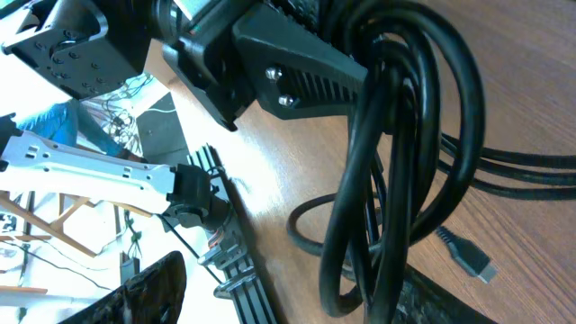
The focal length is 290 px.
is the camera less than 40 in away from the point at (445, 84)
Yes
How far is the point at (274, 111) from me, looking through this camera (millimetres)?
About 170 mm
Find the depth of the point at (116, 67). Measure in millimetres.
About 210 mm
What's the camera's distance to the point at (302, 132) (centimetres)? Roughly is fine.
About 61 cm
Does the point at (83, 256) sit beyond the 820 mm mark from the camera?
Yes
